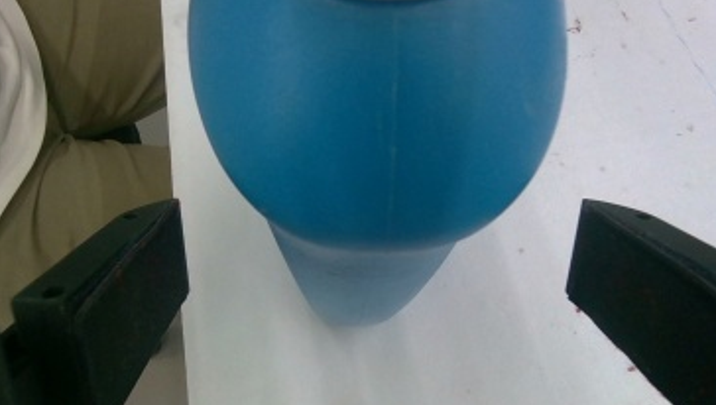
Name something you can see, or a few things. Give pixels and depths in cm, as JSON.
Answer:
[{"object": "white sheet", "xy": [608, 75], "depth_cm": 24.9}, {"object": "blue bottle", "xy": [376, 105], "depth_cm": 4.5}]

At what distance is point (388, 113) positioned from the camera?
46mm

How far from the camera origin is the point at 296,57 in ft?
0.14

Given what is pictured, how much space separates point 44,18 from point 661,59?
0.47 m

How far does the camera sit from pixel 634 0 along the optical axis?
26.7cm

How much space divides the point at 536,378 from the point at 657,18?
0.738ft

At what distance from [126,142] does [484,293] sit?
42.5cm

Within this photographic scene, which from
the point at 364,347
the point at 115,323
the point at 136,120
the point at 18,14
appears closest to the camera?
the point at 115,323

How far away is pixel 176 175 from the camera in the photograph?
0.22 meters

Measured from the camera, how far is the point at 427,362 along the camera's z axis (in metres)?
0.20

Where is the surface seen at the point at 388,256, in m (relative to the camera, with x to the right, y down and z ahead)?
(0.004, 0.008, 0.060)

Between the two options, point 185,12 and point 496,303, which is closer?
point 496,303

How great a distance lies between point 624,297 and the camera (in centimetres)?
8.3

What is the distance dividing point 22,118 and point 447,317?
342 mm

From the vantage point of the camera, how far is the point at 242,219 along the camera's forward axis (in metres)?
0.21

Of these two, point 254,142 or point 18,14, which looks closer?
point 254,142

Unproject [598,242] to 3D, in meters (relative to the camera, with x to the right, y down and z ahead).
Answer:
(0.049, 0.008, 0.089)

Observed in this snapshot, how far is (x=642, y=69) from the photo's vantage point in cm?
25.1
